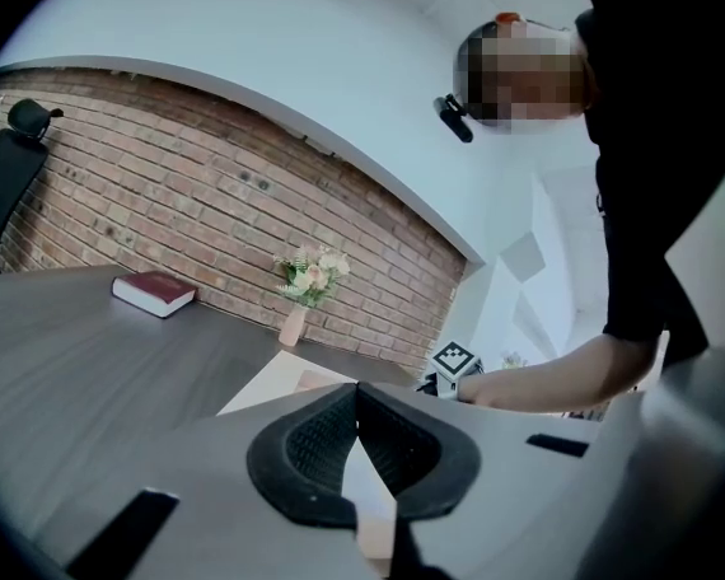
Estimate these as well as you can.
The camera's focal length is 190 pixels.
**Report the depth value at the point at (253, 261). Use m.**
roughly 0.593 m

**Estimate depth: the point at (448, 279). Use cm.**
roughly 102.7 cm

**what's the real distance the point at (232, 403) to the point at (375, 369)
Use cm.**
roughly 59.5 cm

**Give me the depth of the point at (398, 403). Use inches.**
roughly 3.3 in

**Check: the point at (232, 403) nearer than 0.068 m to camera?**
no

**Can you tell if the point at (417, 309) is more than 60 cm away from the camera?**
yes

